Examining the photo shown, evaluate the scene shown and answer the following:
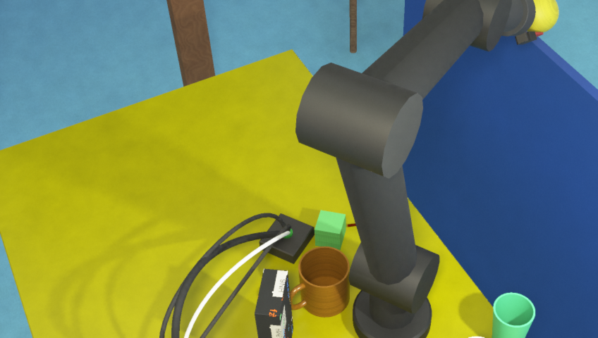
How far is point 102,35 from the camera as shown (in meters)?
3.596

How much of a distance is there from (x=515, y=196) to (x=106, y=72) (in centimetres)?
202.9

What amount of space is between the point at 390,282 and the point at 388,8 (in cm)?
249.8

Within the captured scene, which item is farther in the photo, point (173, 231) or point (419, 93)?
point (173, 231)

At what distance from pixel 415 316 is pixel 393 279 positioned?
166mm

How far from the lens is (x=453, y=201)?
2.217 metres

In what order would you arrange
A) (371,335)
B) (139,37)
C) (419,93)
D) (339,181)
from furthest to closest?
(139,37)
(339,181)
(371,335)
(419,93)

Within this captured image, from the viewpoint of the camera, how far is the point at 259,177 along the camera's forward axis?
1709 millimetres

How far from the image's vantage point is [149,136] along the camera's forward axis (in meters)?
1.805

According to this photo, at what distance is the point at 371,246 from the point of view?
119.5 centimetres

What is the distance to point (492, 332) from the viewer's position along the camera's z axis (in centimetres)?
139.1

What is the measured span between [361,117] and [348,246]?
692 millimetres

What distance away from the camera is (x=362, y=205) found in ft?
3.561

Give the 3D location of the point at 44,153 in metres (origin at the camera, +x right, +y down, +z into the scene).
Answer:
(-0.537, -0.032, 1.786)

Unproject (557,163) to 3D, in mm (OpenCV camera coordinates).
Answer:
(519, -11, 1702)

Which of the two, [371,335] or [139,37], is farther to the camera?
[139,37]

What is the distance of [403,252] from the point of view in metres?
1.219
